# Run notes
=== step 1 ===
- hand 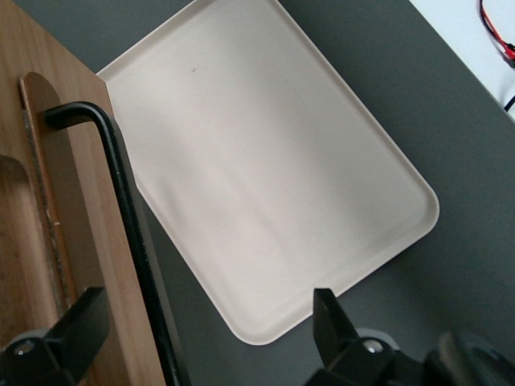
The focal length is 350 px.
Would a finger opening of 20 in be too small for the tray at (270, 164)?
No
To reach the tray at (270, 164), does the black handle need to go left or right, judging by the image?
Right
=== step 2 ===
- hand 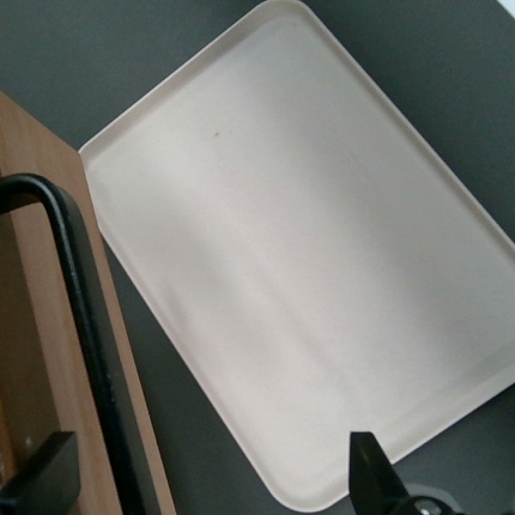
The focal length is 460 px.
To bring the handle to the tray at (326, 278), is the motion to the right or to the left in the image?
Right
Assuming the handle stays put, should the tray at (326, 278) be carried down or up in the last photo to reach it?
Up
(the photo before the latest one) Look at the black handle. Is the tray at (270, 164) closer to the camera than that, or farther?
Farther
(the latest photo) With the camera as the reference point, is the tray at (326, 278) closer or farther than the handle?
Farther
